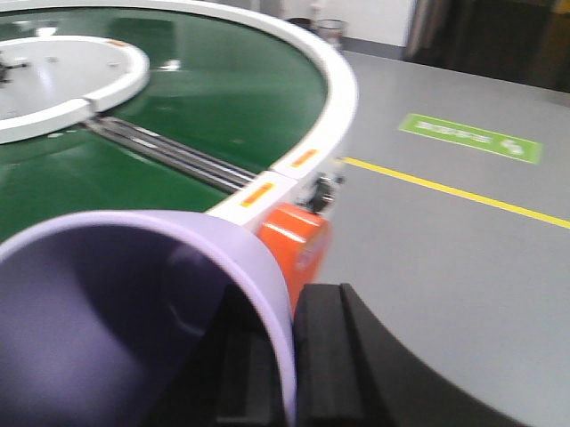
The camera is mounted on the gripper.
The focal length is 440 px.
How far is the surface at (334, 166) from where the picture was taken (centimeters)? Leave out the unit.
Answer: 88.8
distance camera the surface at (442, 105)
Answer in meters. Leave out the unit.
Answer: 2.969
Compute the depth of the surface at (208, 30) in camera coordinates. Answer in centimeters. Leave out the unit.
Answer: 155.6
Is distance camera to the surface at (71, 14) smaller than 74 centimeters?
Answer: no
